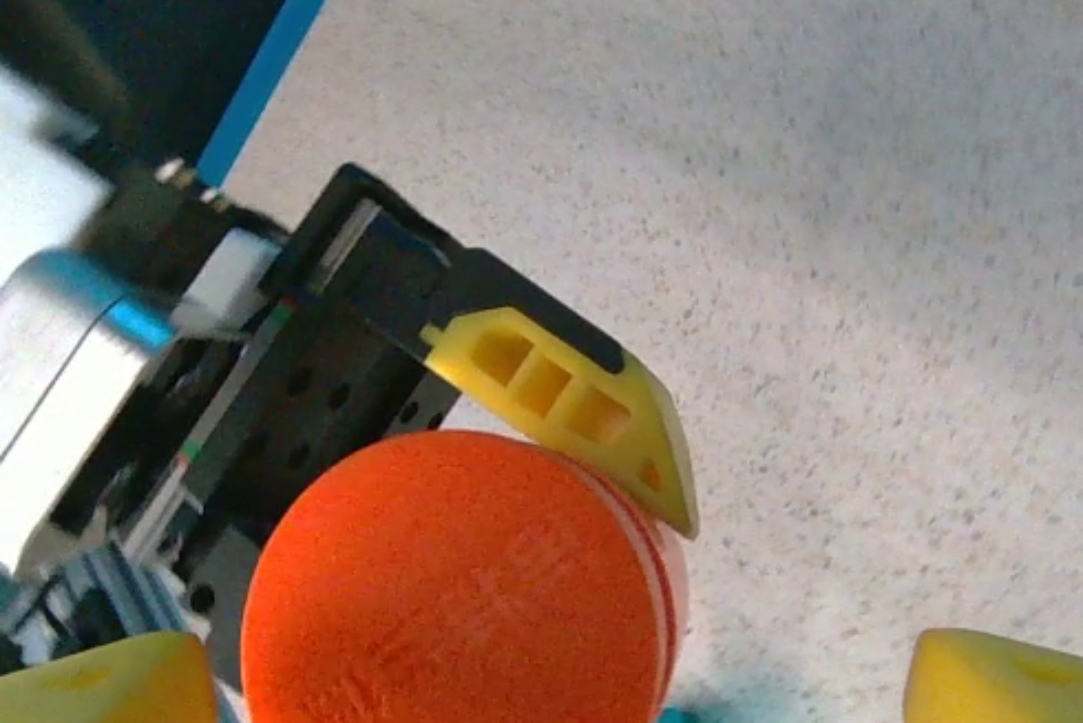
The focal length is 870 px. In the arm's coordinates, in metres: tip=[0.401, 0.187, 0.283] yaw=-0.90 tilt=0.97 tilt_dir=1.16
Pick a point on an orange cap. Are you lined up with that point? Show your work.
Orange cap: at (460, 622)
Spot straight below the gripper: (566, 675)
Offset right in the image: about -0.010 m
Offset up in the image: about 0.005 m
Image right, in the arm's axes = (cos(yaw), sin(yaw)) = (cos(-0.90), sin(-0.90)) = (0.622, -0.783)
Image up, in the arm's axes = (-sin(yaw), cos(yaw)) = (0.783, 0.622)
Move = offset right * image right + offset up * image up = -0.010 * (0.622, -0.783) + 0.005 * (0.783, 0.622) = (-0.002, 0.011) m
Goal = tip + move = (0.401, 0.187) + (-0.002, 0.011) = (0.399, 0.198) m
Distance to move = sqrt((-0.002)^2 + 0.011^2) = 0.011 m
Lined up (within 0.02 m)? 0.011 < 0.02, so yes
